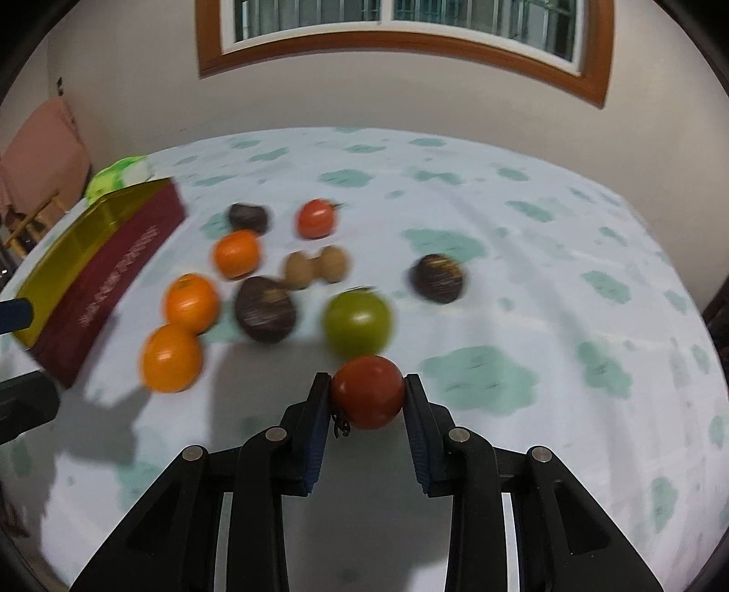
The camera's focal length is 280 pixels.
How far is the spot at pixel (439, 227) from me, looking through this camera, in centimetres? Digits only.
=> 24
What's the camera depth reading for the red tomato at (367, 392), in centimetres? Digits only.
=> 10
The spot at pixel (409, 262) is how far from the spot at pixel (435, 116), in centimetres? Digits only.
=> 83
